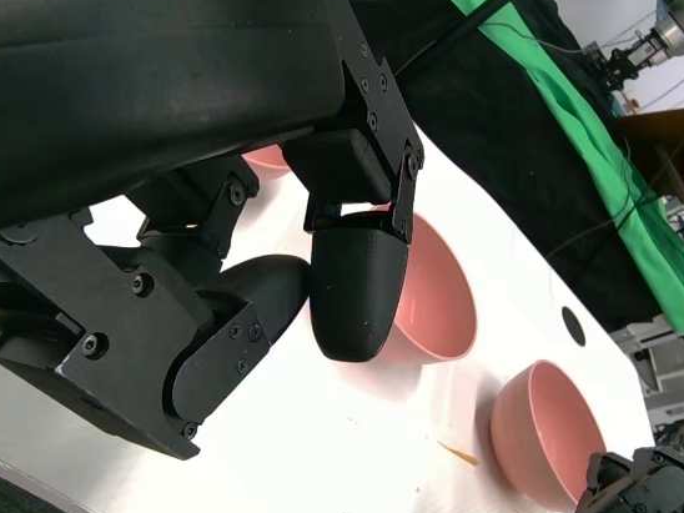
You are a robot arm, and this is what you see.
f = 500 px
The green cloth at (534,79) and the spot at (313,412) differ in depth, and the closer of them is the spot at (313,412).
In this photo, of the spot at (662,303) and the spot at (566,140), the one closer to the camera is the spot at (566,140).
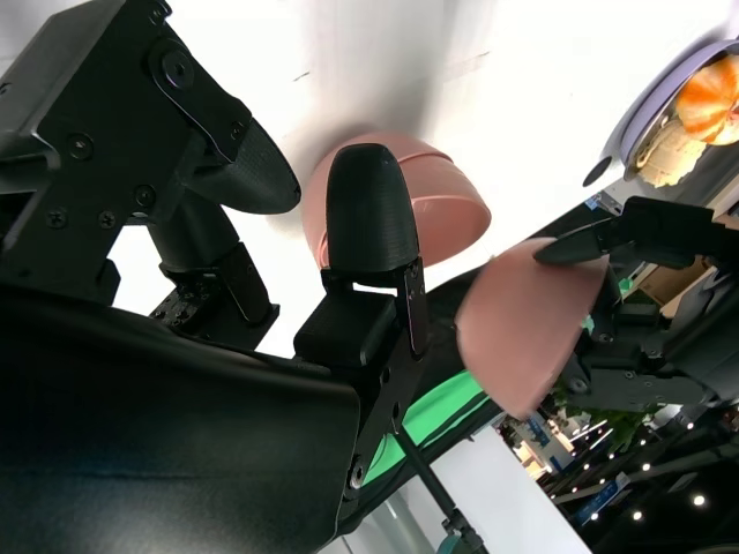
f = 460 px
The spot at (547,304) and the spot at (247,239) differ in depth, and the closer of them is the spot at (547,304).
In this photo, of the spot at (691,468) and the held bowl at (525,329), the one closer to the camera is the held bowl at (525,329).
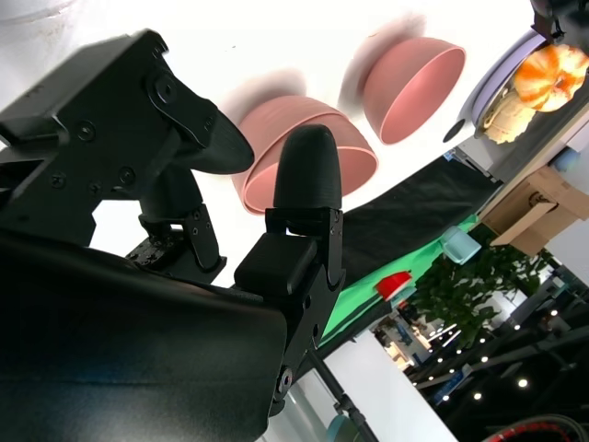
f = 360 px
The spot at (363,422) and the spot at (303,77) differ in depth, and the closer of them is the spot at (303,77).
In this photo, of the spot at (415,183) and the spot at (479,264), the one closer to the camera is the spot at (415,183).
